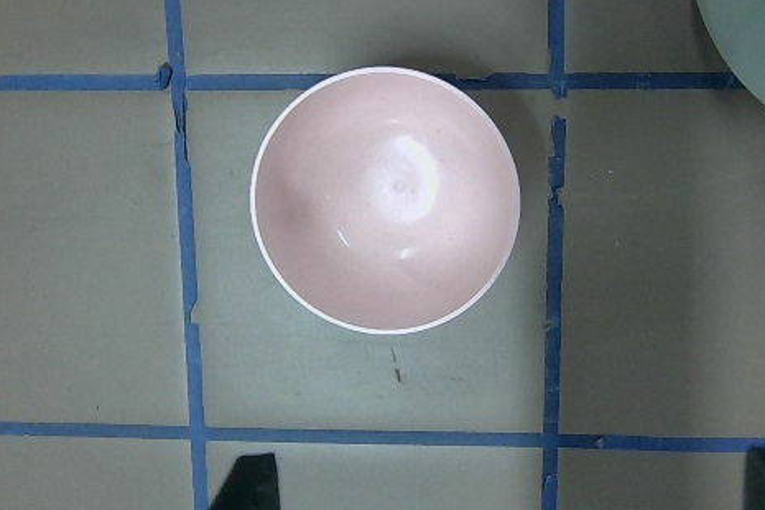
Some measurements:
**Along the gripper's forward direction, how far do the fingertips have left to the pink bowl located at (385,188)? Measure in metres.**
Estimated 0.322 metres.

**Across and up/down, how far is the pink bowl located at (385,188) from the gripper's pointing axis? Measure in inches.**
Move the gripper 2.0 inches to the left and 1.2 inches up.

